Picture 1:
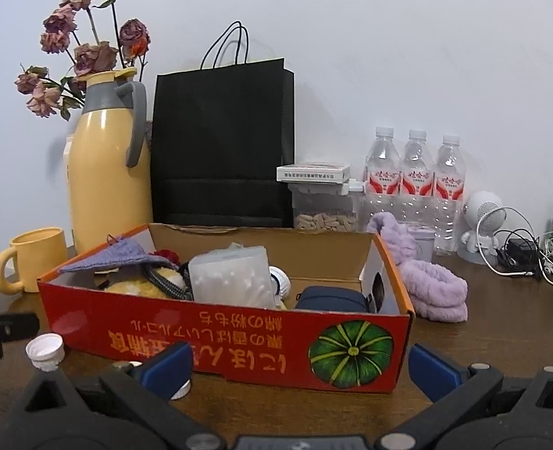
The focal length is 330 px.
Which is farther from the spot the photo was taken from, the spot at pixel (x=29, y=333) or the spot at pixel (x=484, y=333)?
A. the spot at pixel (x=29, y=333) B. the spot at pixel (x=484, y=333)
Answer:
B. the spot at pixel (x=484, y=333)
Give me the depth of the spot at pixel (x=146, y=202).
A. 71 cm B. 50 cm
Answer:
B. 50 cm
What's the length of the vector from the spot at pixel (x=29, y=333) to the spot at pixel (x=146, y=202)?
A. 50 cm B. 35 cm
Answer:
B. 35 cm
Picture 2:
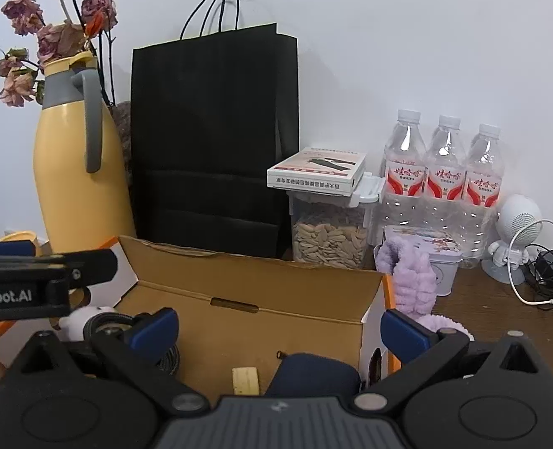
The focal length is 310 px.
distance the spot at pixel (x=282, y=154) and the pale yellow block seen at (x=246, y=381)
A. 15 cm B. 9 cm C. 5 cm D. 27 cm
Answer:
D. 27 cm
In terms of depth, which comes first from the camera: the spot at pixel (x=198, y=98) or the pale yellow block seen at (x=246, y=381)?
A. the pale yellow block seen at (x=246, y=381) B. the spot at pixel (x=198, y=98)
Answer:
A. the pale yellow block seen at (x=246, y=381)
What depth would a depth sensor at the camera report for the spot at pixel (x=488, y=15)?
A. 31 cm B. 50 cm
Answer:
A. 31 cm
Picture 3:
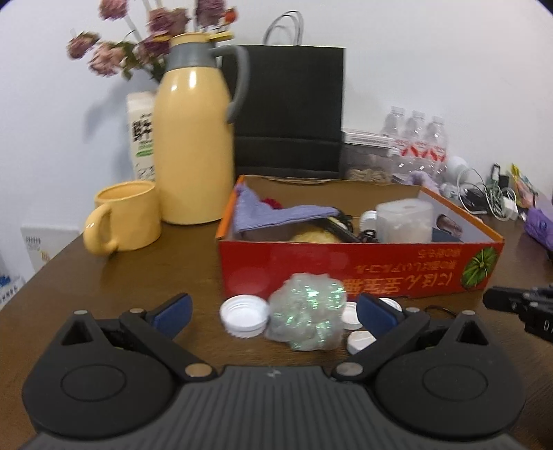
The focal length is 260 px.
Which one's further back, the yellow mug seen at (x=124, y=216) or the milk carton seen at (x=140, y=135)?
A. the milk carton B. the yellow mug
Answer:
A. the milk carton
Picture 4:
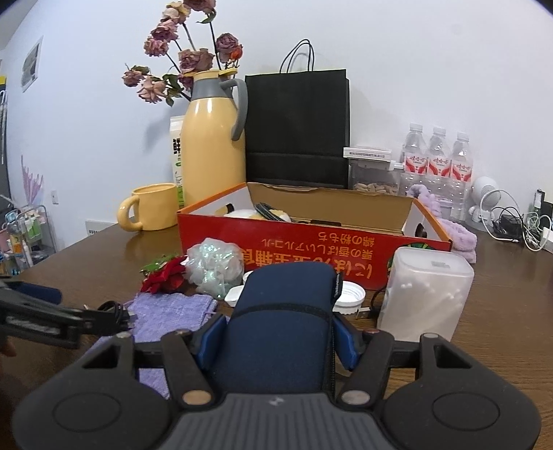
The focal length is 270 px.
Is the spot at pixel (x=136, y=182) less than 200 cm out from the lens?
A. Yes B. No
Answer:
A. Yes
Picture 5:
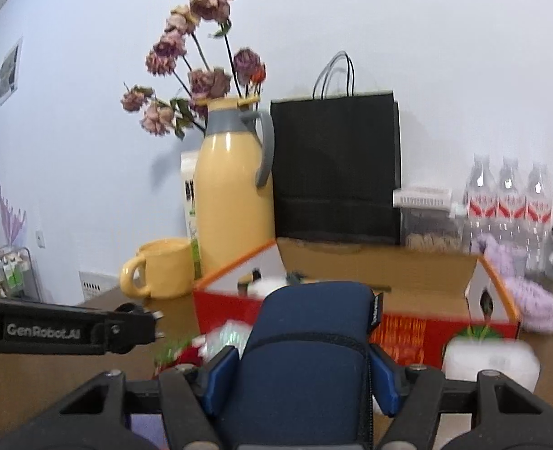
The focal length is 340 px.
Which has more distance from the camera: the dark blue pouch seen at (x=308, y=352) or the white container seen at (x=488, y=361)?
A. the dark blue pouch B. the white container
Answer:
B. the white container
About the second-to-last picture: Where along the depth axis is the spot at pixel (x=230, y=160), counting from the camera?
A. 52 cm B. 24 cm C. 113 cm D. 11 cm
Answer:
A. 52 cm
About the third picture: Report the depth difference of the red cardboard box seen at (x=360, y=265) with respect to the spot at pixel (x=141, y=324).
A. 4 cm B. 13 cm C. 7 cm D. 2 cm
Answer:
B. 13 cm
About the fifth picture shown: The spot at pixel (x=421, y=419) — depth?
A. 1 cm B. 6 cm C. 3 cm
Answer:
B. 6 cm
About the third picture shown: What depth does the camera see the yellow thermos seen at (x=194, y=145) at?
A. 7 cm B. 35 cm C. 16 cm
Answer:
B. 35 cm
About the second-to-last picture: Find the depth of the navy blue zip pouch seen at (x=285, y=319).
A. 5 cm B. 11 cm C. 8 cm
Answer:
B. 11 cm
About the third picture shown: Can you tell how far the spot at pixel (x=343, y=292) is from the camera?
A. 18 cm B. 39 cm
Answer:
A. 18 cm
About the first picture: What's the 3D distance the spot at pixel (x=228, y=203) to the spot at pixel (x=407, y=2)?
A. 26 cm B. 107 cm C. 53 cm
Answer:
C. 53 cm
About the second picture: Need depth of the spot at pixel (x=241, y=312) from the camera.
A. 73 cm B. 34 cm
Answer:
B. 34 cm
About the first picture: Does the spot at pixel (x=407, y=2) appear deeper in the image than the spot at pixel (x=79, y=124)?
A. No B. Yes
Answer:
B. Yes
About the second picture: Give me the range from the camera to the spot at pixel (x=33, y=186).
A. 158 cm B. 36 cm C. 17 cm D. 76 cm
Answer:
D. 76 cm
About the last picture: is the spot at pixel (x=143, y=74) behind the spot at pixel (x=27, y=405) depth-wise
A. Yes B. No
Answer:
A. Yes
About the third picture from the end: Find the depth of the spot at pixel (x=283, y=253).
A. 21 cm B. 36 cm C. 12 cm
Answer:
A. 21 cm
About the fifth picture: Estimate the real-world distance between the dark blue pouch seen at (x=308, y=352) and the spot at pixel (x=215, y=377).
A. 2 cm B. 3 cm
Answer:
B. 3 cm
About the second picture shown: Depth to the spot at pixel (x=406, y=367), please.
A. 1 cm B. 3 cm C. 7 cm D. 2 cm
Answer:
C. 7 cm
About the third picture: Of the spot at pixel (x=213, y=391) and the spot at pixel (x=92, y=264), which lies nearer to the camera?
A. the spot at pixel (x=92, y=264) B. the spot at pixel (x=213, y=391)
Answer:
B. the spot at pixel (x=213, y=391)
